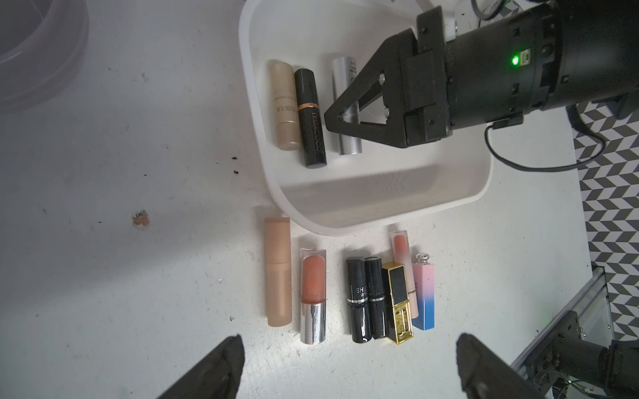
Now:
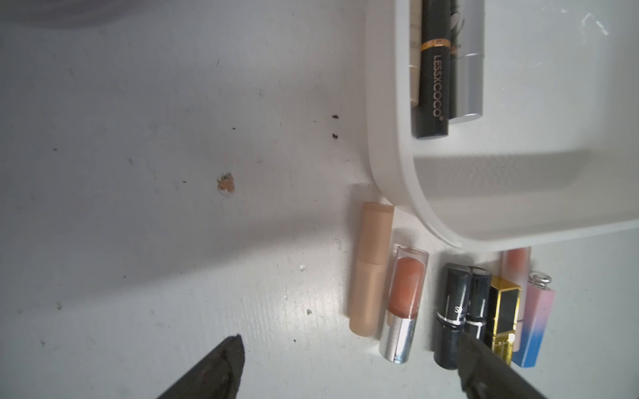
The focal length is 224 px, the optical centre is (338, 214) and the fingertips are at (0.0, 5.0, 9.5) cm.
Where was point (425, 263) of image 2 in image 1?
[324, 257]
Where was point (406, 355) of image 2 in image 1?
[322, 335]
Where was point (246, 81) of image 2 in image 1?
[154, 139]
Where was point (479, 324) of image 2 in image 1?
[379, 299]
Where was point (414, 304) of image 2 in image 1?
[321, 291]
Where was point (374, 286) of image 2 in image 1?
[283, 282]
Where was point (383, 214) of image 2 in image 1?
[280, 224]
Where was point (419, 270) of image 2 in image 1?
[320, 263]
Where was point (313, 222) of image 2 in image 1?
[225, 240]
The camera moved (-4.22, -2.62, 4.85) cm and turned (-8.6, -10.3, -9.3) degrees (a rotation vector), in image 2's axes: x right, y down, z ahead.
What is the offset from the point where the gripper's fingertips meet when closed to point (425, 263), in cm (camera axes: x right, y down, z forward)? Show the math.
Same point in image 1: (324, 257)
Lens distortion: small
With the camera's turn undone = (324, 257) rotated by (8.6, 10.3, 9.3) degrees = (360, 223)
Parallax in x = 360 - 425 = -65 px
Pixels from centre = 360 - 338 = 22 px
Depth = (focal length × move right - pixels from centre × move ahead) / parallax = (224 × (-4.22) - 22 × 4.85) / (-65) = (-945.28 - 106.7) / (-65) = -1051.98 / (-65) = 16.2 cm
Right of the camera ≈ 6.2 cm
Down from the camera ≈ 3.3 cm
Offset = (right, down, depth) - fingertips = (6.2, 3.3, 16.2) - (0.0, 5.0, 9.5) = (6.2, -1.7, 6.7) cm
Is that point where the fingertips would close? no
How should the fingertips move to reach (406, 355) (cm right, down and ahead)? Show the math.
Same point in image 1: (322, 335)
Lens distortion: small
With the camera's turn undone = (322, 335) rotated by (8.6, 10.3, 9.3) degrees = (347, 294)
Parallax in y = 294 - 355 = -61 px
Pixels from centre = 294 - 214 = 80 px
Depth = (focal length × move down - pixels from centre × move ahead) / parallax = (224 × (-2.62) - 80 × 4.85) / (-61) = (-586.88 - 388) / (-61) = -974.88 / (-61) = 16.0 cm
Right of the camera ≈ 4.8 cm
Down from the camera ≈ 9.4 cm
Offset = (right, down, depth) - fingertips = (4.8, 9.4, 16.0) - (0.0, 5.0, 9.5) = (4.8, 4.4, 6.5) cm
Is that point where the fingertips would close? no
